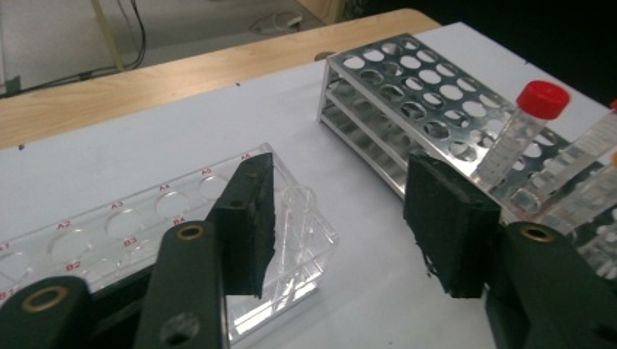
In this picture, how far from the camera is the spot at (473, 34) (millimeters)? Estimated at 496 mm.
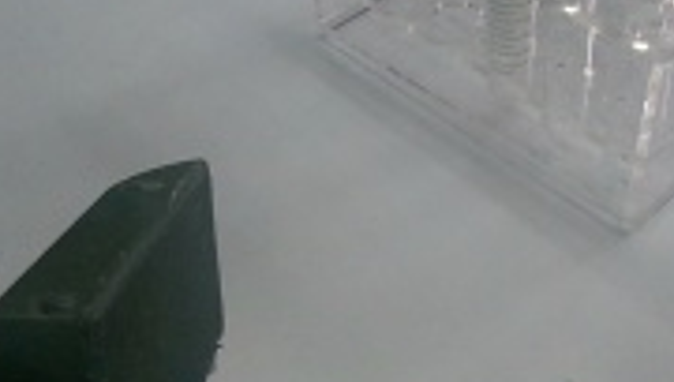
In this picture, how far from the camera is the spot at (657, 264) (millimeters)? Estimated at 239 mm.
